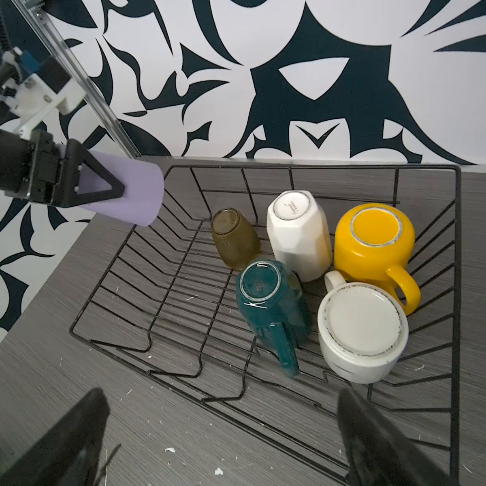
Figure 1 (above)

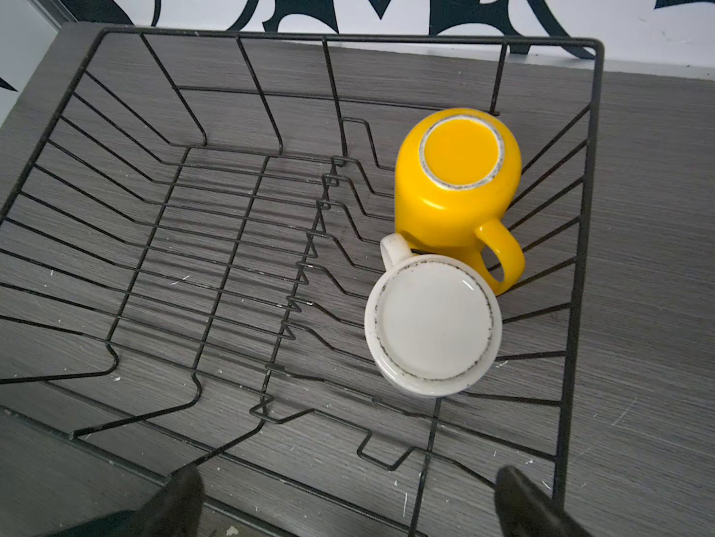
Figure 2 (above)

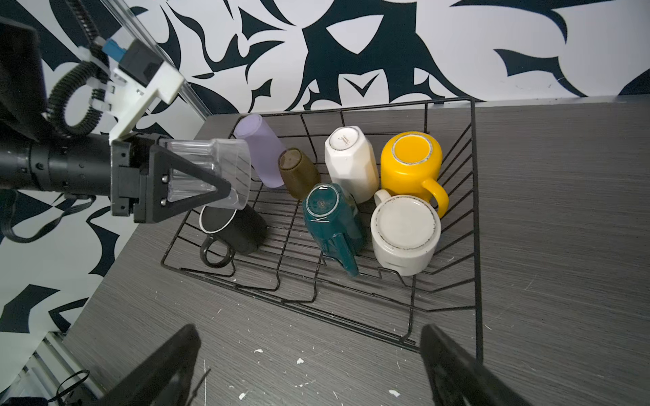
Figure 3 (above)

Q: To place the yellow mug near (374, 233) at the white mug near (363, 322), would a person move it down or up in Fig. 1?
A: down
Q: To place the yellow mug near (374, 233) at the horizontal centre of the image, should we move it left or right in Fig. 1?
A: left
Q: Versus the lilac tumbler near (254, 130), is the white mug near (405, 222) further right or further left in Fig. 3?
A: right
